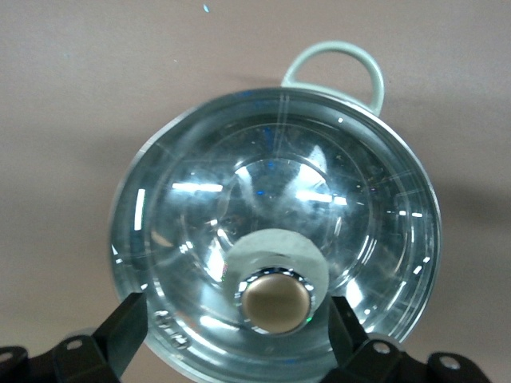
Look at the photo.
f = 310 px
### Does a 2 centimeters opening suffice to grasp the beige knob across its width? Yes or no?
no

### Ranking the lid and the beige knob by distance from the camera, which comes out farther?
the lid

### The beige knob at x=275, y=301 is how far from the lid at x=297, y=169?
approximately 16.0 centimeters

